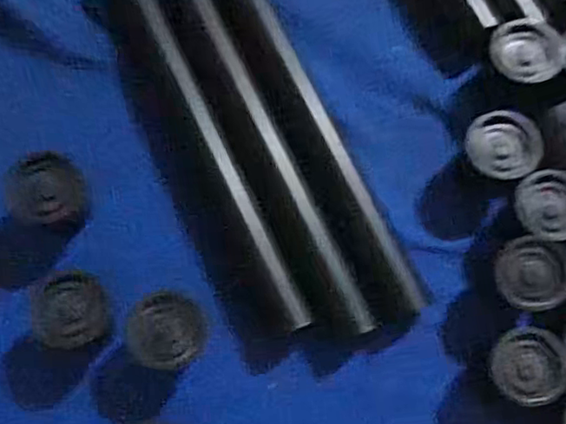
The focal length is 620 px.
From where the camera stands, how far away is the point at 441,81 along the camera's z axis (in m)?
0.350

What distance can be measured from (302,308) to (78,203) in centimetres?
12.1

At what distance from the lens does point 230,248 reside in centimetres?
30.3

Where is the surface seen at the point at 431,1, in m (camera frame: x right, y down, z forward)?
(0.081, -0.115, 0.356)

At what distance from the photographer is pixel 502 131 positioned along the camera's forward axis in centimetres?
31.7

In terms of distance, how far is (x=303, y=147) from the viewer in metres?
0.317

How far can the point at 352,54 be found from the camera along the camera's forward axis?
1.138ft

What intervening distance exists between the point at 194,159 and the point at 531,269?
0.566 ft

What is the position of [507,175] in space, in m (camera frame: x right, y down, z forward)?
(0.110, -0.017, 0.309)

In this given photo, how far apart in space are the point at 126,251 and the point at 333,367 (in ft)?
0.389

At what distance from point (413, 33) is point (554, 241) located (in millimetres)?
138

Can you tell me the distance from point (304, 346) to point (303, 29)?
0.556ft

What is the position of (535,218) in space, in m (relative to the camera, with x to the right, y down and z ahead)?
(0.123, 0.004, 0.306)

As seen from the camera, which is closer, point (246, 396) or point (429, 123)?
point (246, 396)

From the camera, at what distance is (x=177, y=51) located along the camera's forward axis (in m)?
0.326

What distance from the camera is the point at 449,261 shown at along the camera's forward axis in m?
0.324

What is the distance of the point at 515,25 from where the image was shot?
1.104 feet

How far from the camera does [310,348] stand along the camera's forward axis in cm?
30.6

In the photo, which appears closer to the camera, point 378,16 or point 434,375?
point 434,375

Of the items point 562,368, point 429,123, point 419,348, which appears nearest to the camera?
point 562,368

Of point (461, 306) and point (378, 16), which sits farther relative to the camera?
point (378, 16)

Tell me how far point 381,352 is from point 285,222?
3.24 inches

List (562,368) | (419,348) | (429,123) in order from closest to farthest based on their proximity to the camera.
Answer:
(562,368) → (419,348) → (429,123)
